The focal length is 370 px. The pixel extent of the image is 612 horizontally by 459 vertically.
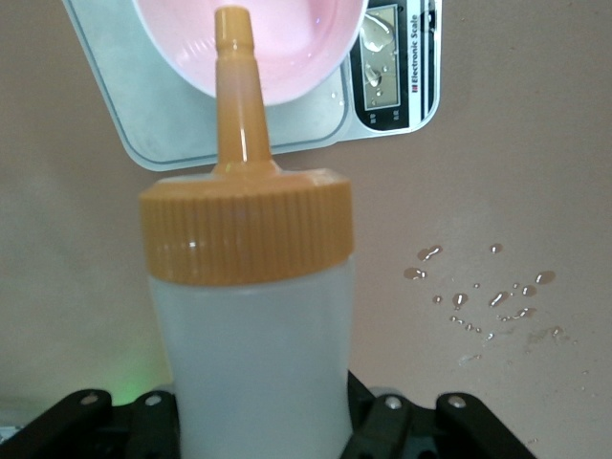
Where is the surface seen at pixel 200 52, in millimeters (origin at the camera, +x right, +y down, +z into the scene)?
(-38, -63, 130)

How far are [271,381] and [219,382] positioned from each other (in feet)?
0.039

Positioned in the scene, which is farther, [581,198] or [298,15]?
[581,198]

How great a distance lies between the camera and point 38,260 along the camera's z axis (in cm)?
33.4

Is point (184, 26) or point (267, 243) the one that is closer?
point (267, 243)

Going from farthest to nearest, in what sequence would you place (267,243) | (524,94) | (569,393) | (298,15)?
(569,393), (524,94), (298,15), (267,243)

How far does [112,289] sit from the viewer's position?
0.346m

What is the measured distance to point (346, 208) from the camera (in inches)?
10.93

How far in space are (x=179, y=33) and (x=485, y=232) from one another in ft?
0.844

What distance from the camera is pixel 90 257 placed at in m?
0.329

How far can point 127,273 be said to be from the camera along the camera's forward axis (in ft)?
1.101

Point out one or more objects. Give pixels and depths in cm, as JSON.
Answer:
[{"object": "sauce", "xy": [251, 316], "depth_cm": 8.3}]

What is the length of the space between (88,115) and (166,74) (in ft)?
0.305

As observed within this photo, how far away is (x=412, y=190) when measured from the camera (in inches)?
10.93

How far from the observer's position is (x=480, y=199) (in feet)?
0.911

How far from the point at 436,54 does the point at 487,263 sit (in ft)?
0.576

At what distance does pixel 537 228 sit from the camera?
28.6 cm

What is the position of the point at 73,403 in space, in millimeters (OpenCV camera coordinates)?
(-63, 46, 98)
